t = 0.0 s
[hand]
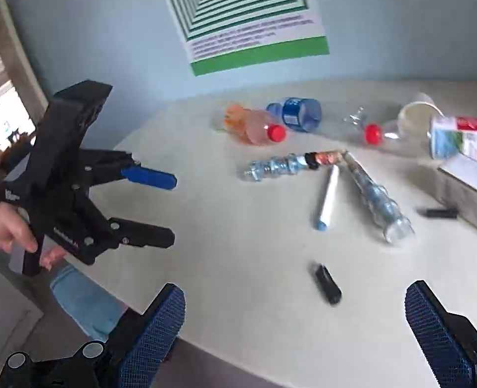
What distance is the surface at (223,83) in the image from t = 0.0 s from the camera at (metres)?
Approximately 0.942 m.

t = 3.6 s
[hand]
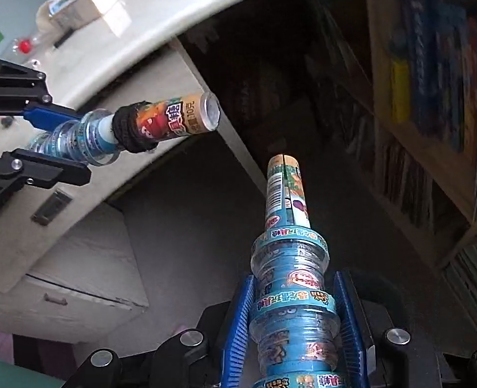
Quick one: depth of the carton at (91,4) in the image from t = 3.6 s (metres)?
Approximately 0.337 m.

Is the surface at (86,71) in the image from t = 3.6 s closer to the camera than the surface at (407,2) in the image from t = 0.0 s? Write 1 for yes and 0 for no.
1

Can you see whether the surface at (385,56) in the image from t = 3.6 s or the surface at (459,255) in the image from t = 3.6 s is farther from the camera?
The surface at (459,255) in the image from t = 3.6 s.

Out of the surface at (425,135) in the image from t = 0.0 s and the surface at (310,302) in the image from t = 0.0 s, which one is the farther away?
The surface at (425,135) in the image from t = 0.0 s.

